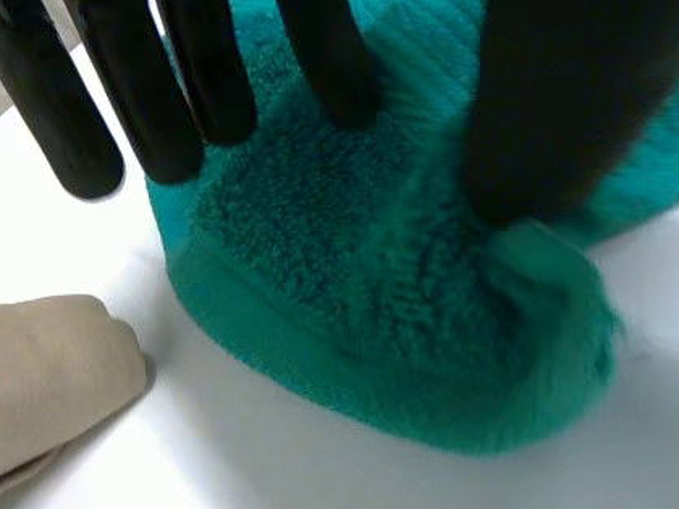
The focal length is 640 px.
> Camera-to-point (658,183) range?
~5 in
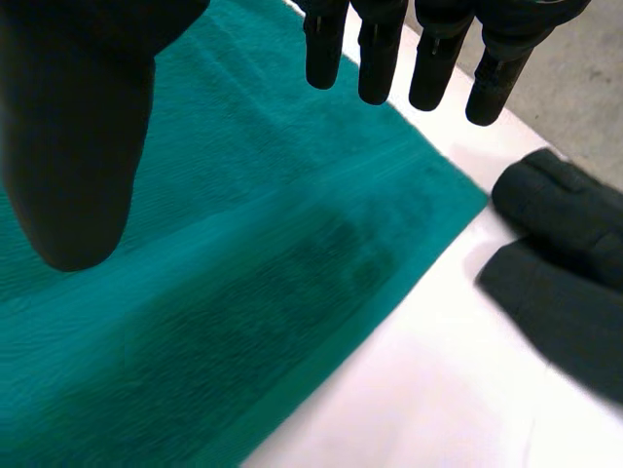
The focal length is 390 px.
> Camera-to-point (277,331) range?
~8 in
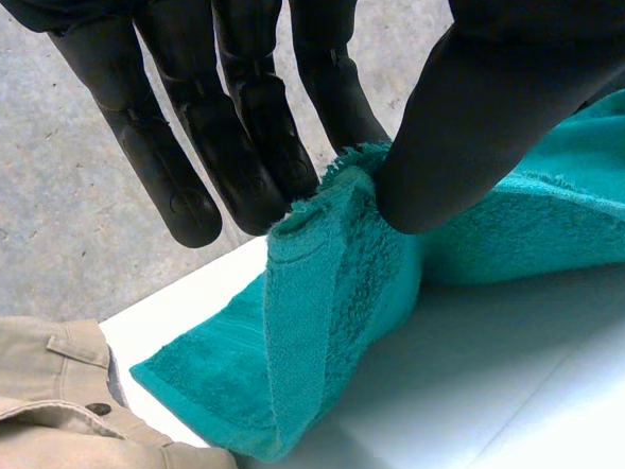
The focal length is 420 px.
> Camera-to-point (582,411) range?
~7 in
